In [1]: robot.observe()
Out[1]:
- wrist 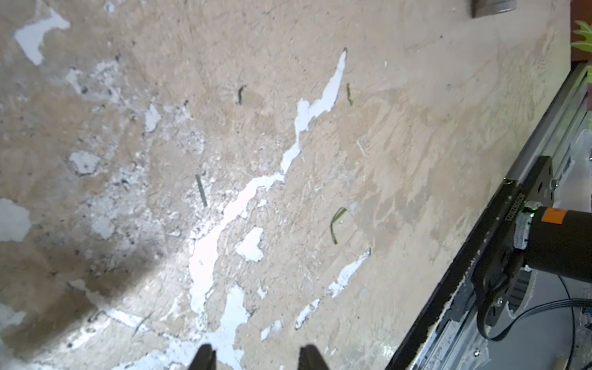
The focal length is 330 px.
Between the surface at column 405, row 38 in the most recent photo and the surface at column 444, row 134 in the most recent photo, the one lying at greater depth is the surface at column 444, row 134 in the most recent photo.
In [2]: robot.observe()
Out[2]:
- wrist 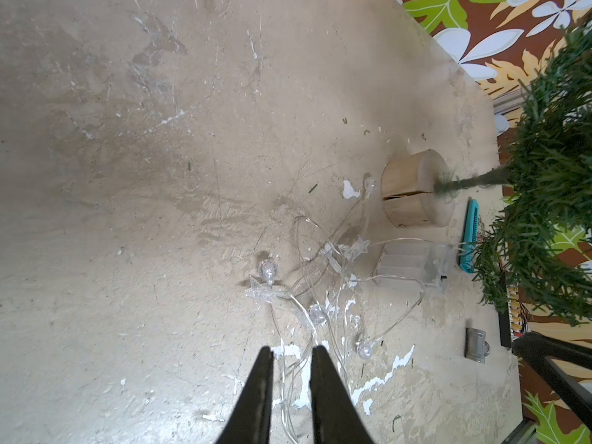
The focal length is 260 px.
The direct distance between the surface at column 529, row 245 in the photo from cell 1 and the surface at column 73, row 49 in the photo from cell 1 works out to 41.1 cm.
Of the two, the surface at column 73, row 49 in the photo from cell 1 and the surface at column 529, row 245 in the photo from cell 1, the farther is the surface at column 529, row 245 in the photo from cell 1.
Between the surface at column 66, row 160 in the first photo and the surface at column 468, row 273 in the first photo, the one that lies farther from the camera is the surface at column 468, row 273 in the first photo.
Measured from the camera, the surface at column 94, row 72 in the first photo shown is 9.9 cm away.
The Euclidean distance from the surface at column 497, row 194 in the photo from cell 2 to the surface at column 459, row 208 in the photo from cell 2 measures 21.6 cm.
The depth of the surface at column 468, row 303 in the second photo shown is 46.3 cm.
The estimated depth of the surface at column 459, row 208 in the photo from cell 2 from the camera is 48.0 cm.
